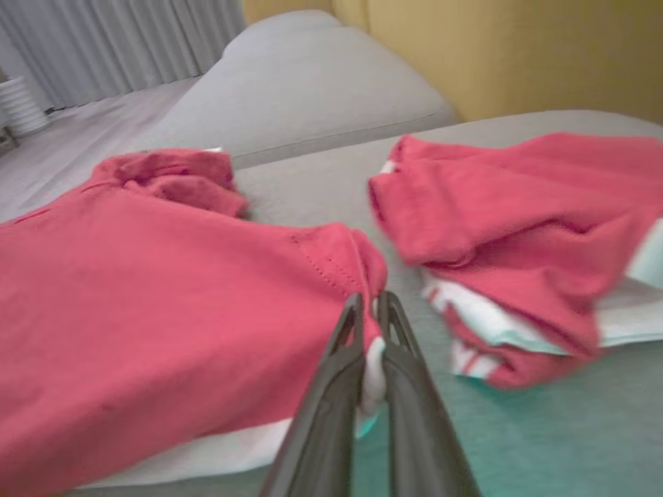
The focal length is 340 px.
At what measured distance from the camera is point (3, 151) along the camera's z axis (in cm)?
246.5

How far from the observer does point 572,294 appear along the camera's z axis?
0.396 ft

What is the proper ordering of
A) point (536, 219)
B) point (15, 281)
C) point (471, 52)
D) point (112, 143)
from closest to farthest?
point (536, 219)
point (15, 281)
point (471, 52)
point (112, 143)

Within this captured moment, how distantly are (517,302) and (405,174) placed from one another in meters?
0.09

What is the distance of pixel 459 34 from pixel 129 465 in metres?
0.63

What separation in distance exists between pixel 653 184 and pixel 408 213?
5.17 inches

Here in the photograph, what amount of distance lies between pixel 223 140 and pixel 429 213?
455 mm

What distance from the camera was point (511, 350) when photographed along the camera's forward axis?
0.11 metres

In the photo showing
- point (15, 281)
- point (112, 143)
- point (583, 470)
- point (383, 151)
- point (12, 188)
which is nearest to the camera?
point (583, 470)

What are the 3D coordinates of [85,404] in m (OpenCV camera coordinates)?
(-0.076, 0.048, 0.108)

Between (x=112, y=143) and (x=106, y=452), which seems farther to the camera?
(x=112, y=143)

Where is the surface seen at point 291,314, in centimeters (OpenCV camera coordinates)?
(-1.5, 2.4, 12.5)

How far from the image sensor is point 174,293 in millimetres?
144

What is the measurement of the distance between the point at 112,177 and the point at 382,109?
0.40 m

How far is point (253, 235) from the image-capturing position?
0.15 meters

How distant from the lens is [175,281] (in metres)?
0.15

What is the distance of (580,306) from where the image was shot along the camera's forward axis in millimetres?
122

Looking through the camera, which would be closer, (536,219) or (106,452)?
(106,452)

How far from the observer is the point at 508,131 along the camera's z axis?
1.053 ft

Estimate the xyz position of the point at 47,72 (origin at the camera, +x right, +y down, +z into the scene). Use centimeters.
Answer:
(-238.6, -147.7, 313.5)

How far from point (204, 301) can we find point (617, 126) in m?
0.38

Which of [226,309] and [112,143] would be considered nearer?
[226,309]

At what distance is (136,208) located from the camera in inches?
7.15
